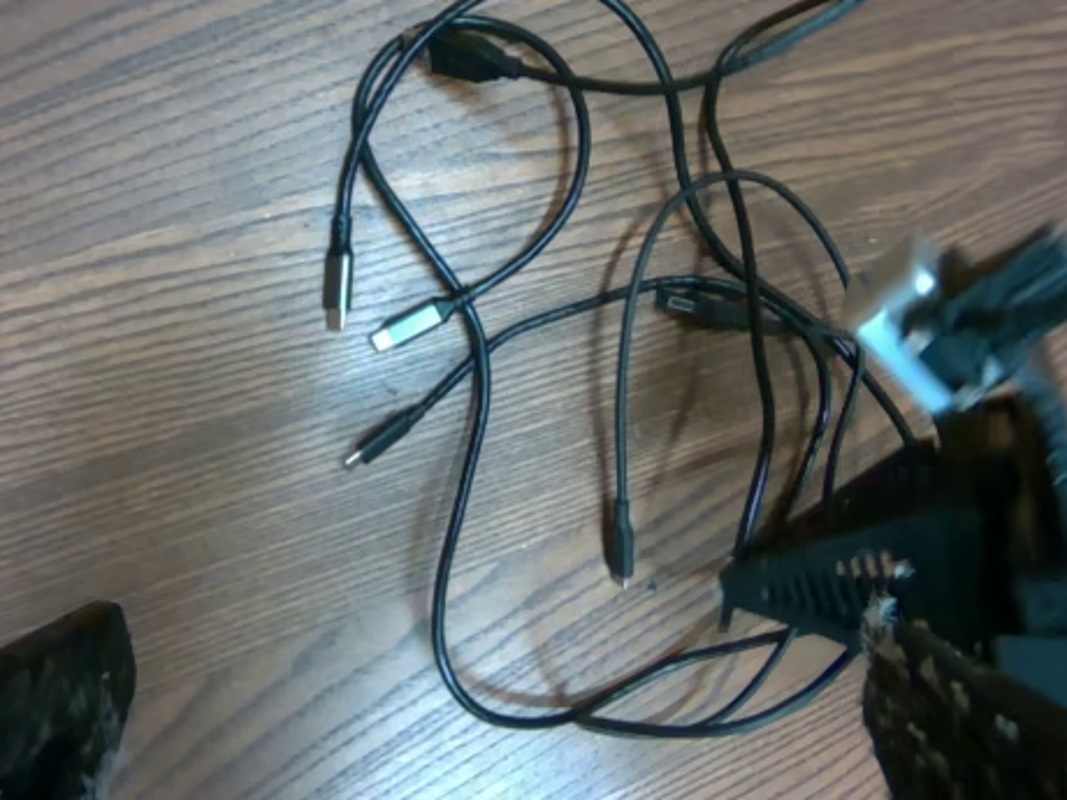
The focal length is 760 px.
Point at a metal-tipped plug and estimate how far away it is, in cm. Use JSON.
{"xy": [427, 314], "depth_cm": 29.9}
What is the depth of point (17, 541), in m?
0.27
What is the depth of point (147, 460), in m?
0.28
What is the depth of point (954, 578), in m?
0.21
